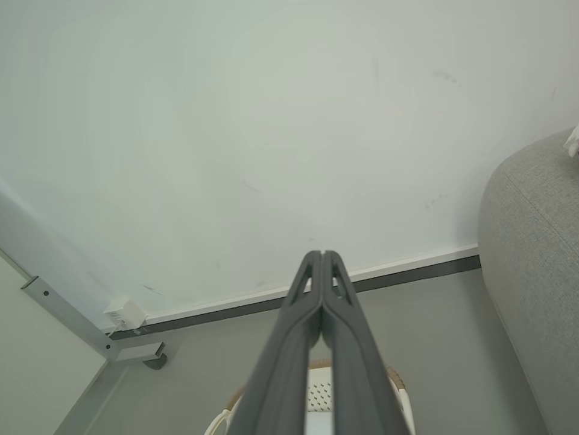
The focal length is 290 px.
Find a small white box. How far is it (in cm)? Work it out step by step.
Position in the image: (124, 310)
Opposite edges: (113, 302), (138, 327)
Span in pixels = √((138 - 113)² + (327 - 302)²) = 35 px
Actual span ≈ 11.0 cm
Distance = focal length × actual span / span in pixels = 290 × 11.0 / 35 = 91.1 cm
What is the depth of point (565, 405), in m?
0.251
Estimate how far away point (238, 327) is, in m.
0.863
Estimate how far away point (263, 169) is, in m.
0.614
